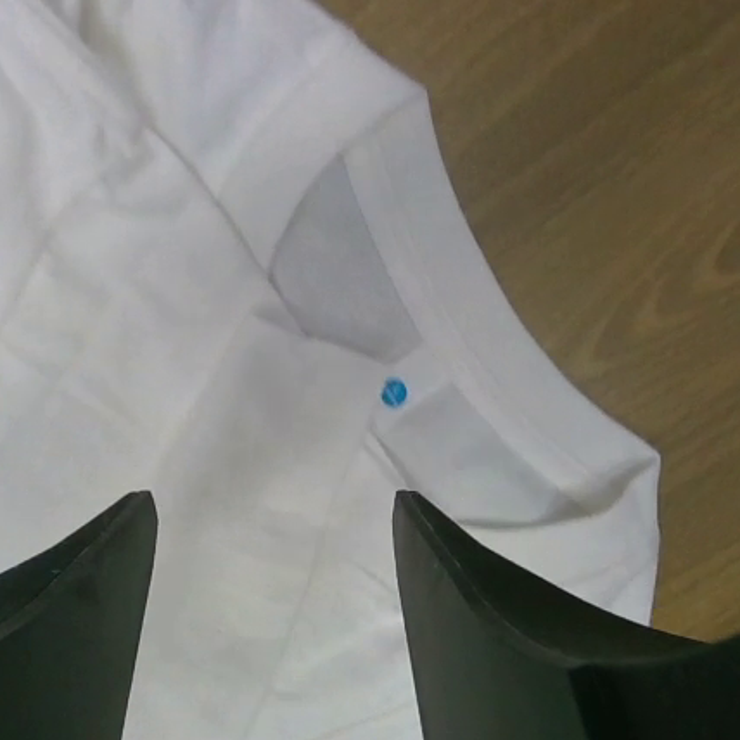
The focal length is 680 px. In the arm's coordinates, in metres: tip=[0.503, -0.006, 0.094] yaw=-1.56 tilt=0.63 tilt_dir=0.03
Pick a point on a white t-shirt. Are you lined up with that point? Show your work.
White t-shirt: pixel (161, 255)
Going straight down, the gripper lands at: (283, 425)
Gap right in the picture ≈ -0.036 m
Gap up in the picture ≈ 0.054 m
Picture right, in the arm's axes = (cos(yaw), sin(yaw)) = (cos(-1.56), sin(-1.56)) = (0.011, -1.000)
Picture up, in the arm's axes = (-sin(yaw), cos(yaw)) = (1.000, 0.011)
Move = gap right * picture right + gap up * picture up = -0.036 * (0.011, -1.000) + 0.054 * (1.000, 0.011) = (0.054, 0.037) m
Goal = tip + move = (0.503, -0.006) + (0.054, 0.037) = (0.557, 0.031) m
Distance to move = sqrt(0.054^2 + 0.037^2) = 0.065 m
Lined up (within 0.02 m)? 0.065 >= 0.02, so no
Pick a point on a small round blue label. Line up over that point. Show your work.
Small round blue label: pixel (395, 389)
Going straight down, the gripper lands at: (283, 425)
Gap right in the picture ≈ 0.036 m
Gap up in the picture ≈ 0.011 m
Picture right, in the arm's axes = (cos(yaw), sin(yaw)) = (cos(-1.56), sin(-1.56)) = (0.011, -1.000)
Picture up, in the arm's axes = (-sin(yaw), cos(yaw)) = (1.000, 0.011)
Move = gap right * picture right + gap up * picture up = 0.036 * (0.011, -1.000) + 0.011 * (1.000, 0.011) = (0.011, -0.036) m
Goal = tip + move = (0.503, -0.006) + (0.011, -0.036) = (0.514, -0.042) m
Distance to move = sqrt(0.011^2 + (-0.036)^2) = 0.038 m
Lined up before the move (within 0.02 m)? 0.038 >= 0.02, so no
